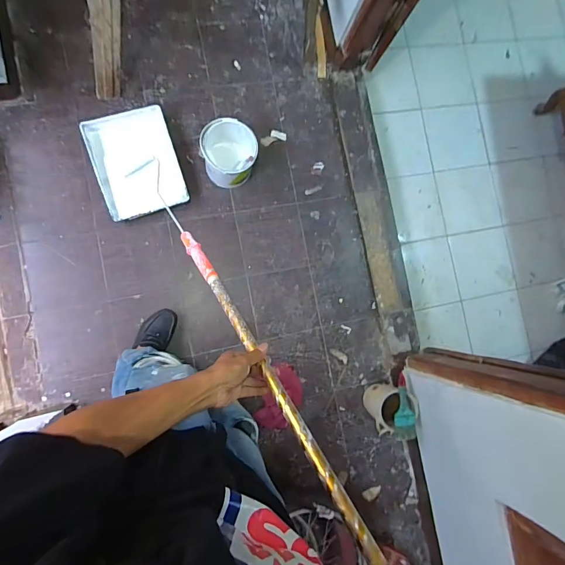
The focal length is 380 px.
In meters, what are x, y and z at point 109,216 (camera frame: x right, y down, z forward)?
(-0.627, -0.239, 1.367)

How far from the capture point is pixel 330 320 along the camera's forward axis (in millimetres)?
1496

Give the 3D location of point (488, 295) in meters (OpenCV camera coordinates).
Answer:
(0.956, 0.058, 1.752)

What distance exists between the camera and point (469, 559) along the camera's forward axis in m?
1.194

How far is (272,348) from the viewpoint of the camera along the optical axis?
144.2 cm

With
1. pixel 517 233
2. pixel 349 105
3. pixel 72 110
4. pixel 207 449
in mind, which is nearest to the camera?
pixel 207 449

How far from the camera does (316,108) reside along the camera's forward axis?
154.3 cm

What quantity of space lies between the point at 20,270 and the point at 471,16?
2282 mm

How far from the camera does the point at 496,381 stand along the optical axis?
0.971 m

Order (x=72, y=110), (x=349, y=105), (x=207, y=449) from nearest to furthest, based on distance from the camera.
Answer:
(x=207, y=449), (x=72, y=110), (x=349, y=105)

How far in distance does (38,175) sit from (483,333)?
1.940 metres

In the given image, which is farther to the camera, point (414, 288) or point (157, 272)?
point (414, 288)

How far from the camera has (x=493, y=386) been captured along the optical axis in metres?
0.979

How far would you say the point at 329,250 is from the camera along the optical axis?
1525mm

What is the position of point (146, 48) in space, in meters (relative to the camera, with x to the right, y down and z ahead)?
(-0.516, -0.887, 1.431)

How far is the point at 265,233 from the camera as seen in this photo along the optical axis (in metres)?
1.464

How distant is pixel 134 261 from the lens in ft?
4.529

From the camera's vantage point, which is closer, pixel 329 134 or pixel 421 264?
pixel 329 134

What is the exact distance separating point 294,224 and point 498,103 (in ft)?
4.420

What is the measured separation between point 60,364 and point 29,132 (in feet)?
2.736

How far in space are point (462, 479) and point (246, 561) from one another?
44.20 inches

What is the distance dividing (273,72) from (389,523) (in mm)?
1827
